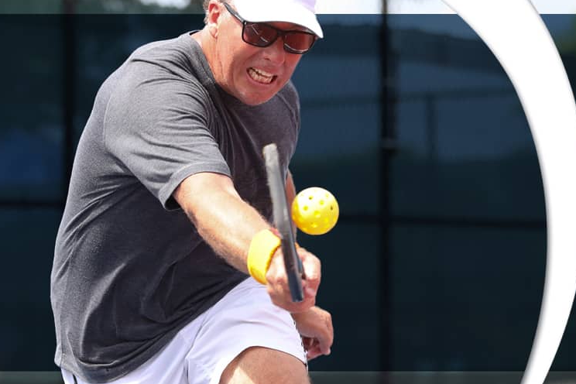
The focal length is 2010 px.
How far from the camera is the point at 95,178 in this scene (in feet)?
17.6

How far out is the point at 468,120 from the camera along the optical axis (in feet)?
46.1

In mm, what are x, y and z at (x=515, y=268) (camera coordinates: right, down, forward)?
(1613, 541, 14224)

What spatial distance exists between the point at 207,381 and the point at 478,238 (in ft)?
28.6

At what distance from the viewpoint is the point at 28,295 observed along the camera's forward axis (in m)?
12.4

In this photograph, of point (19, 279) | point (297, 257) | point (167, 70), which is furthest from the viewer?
point (19, 279)

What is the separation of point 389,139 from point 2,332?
3.04 m

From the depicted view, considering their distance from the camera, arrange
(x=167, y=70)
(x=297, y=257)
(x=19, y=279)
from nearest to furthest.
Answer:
1. (x=297, y=257)
2. (x=167, y=70)
3. (x=19, y=279)

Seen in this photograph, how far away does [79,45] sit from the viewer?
12.8m

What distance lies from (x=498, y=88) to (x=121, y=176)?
923 cm

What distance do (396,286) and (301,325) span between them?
749cm

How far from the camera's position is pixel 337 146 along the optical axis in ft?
44.4

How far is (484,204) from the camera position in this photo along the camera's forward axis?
1413 centimetres

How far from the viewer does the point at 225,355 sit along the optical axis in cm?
537

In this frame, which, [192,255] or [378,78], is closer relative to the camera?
[192,255]

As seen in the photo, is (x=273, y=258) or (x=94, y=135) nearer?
(x=273, y=258)

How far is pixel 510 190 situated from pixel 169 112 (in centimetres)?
993

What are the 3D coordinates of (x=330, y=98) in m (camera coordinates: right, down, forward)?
(0.29, -0.63, 13.60)

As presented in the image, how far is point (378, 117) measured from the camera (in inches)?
537

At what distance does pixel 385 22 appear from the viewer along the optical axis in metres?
13.7

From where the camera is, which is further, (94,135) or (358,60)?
(358,60)

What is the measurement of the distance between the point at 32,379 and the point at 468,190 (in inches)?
138

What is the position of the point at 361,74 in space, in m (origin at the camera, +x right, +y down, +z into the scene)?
(0.50, -0.80, 13.67)
